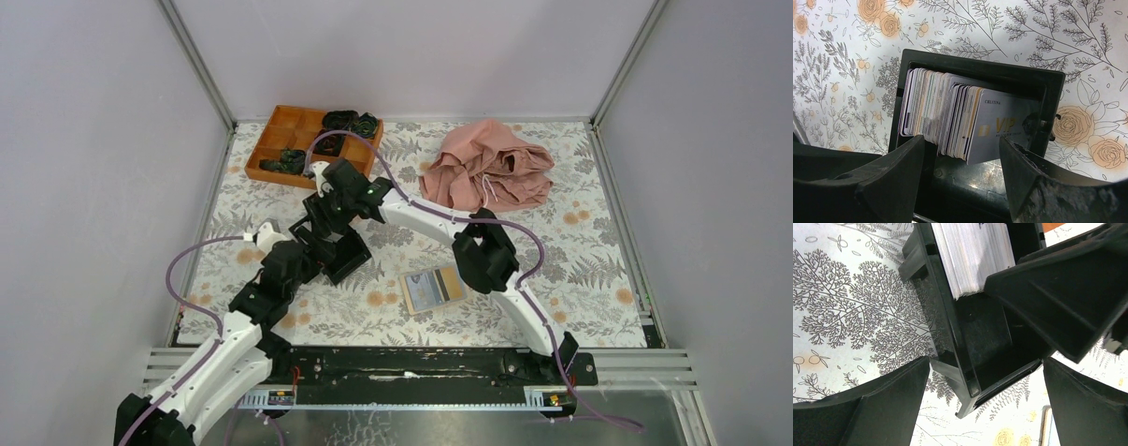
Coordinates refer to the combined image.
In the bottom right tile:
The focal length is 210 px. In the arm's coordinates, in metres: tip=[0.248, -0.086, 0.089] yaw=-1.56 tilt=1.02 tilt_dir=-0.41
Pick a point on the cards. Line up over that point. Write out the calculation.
Cards: at (970, 255)
Spot straight below the gripper: (947, 353)
Gap right in the picture: about -0.013 m (measured in the arm's xy plane; from this camera angle, the point appears right of the landing spot)
Gap up in the picture: about 0.074 m
Picture right, in the arm's axes = (cos(yaw), sin(yaw)) = (cos(-1.56), sin(-1.56)) = (0.011, -1.000)
Picture up, in the arm's axes = (-sin(yaw), cos(yaw)) = (1.000, 0.011)
Move = gap right * picture right + gap up * picture up = -0.013 * (0.011, -1.000) + 0.074 * (1.000, 0.011) = (0.074, 0.014) m
Goal = tip + move = (0.248, -0.086) + (0.074, 0.014) = (0.322, -0.072) m
Distance to move = sqrt(0.074^2 + 0.014^2) = 0.075 m
Lined up already (within 0.02 m)? 0.075 >= 0.02, so no
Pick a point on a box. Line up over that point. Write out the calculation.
Box: at (987, 341)
Spot straight below the gripper: (947, 353)
Gap right in the picture: about 0.054 m
Gap up in the picture: about 0.012 m
Picture right, in the arm's axes = (cos(yaw), sin(yaw)) = (cos(-1.56), sin(-1.56)) = (0.011, -1.000)
Picture up, in the arm's axes = (-sin(yaw), cos(yaw)) = (1.000, 0.011)
Move = gap right * picture right + gap up * picture up = 0.054 * (0.011, -1.000) + 0.012 * (1.000, 0.011) = (0.013, -0.054) m
Goal = tip + move = (0.248, -0.086) + (0.013, -0.054) = (0.261, -0.140) m
Distance to move = sqrt(0.013^2 + (-0.054)^2) = 0.056 m
Lined up already (within 0.02 m)? 0.056 >= 0.02, so no
